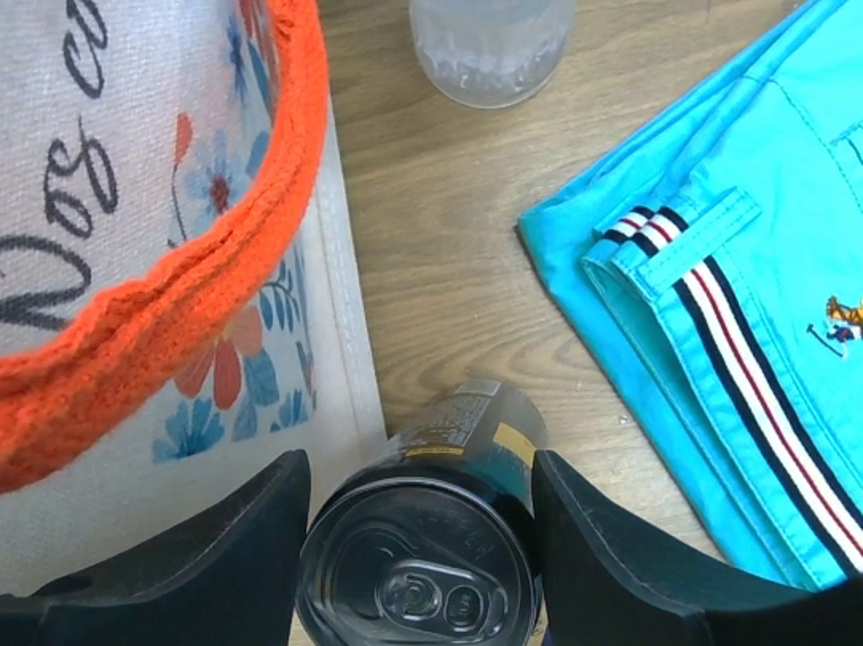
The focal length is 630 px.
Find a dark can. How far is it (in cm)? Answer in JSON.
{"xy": [418, 597], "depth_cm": 12.9}
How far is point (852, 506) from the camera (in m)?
0.239
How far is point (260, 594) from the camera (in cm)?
10.6
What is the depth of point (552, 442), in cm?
28.1
